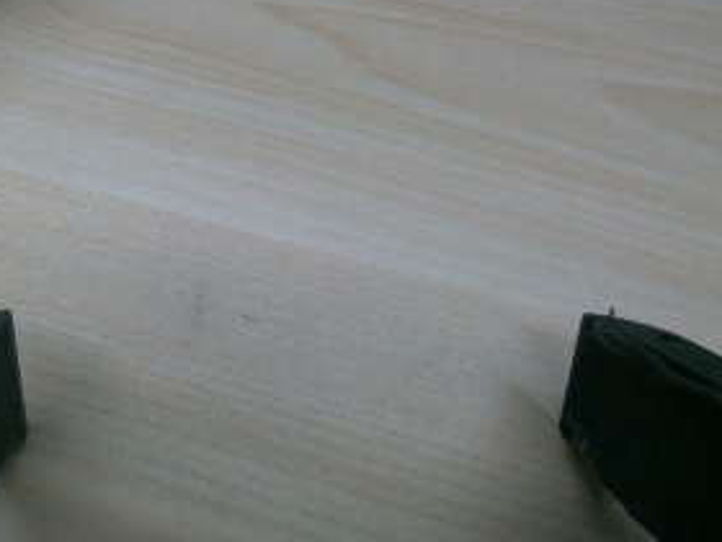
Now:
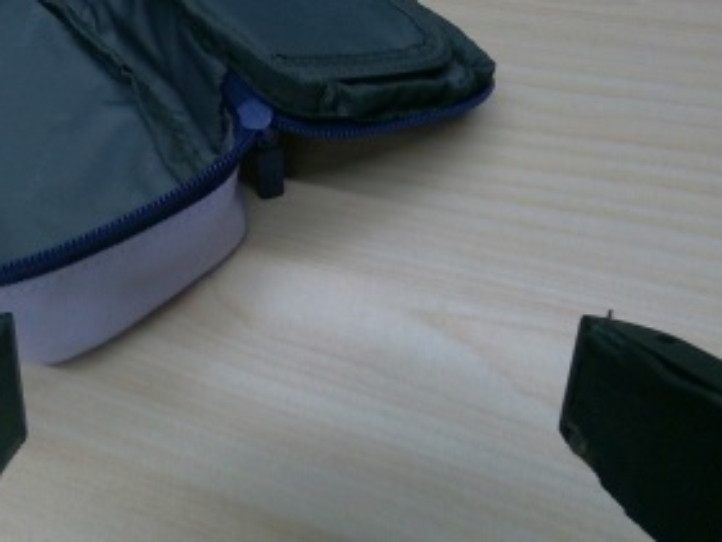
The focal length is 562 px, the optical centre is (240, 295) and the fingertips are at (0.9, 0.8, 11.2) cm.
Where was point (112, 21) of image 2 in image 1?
out of view
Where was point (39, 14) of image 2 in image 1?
out of view
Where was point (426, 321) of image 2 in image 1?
[274, 12]
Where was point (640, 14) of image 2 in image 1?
out of view
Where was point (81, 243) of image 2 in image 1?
out of view
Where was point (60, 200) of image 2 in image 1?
out of view
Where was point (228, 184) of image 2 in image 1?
out of view
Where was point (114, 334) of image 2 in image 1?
out of view
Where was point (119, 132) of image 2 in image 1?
out of view
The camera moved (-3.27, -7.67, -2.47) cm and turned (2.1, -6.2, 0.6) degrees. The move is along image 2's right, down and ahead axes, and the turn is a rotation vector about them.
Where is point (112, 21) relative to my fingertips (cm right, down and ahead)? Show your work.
In image 1: out of view, so can't triangulate
Estimated depth: about 23.1 cm
Right of the camera = (x - centre x) * depth / focal length = (112 - 240) * 23.1 / 562 = -5.3 cm
Down from the camera = (y - centre y) * depth / focal length = (21 - 295) * 23.1 / 562 = -11.3 cm
From the fingertips = (right, down, depth) - fingertips = (-5.3, -11.3, 23.1) - (0.9, 0.8, 11.2) = (-6.2, -12.1, 11.9) cm
Would closing now pinch that exact spot? no
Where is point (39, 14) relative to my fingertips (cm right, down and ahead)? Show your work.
In image 1: out of view, so can't triangulate
Estimated depth: about 24.6 cm
Right of the camera = (x - centre x) * depth / focal length = (39 - 240) * 24.6 / 562 = -8.8 cm
Down from the camera = (y - centre y) * depth / focal length = (14 - 295) * 24.6 / 562 = -12.3 cm
From the fingertips = (right, down, depth) - fingertips = (-8.8, -12.3, 24.6) - (0.9, 0.8, 11.2) = (-9.7, -13.1, 13.4) cm
Would closing now pinch that exact spot? no
